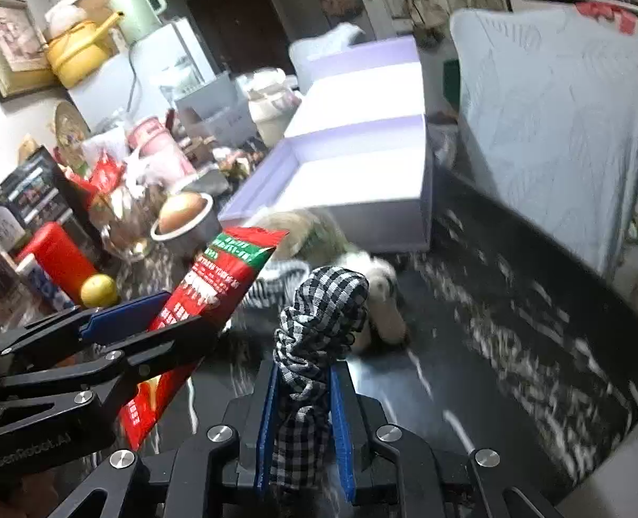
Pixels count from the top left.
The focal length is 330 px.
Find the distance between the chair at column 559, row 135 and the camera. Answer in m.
Roughly 0.392 m
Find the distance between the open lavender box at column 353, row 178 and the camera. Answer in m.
Roughly 0.437 m
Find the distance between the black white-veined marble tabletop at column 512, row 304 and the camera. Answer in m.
Roughly 0.221 m
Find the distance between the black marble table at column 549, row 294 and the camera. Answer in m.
Roughly 0.214 m
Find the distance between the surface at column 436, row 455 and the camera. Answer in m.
Roughly 0.068 m
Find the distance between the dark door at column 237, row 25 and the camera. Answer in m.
Roughly 3.018 m
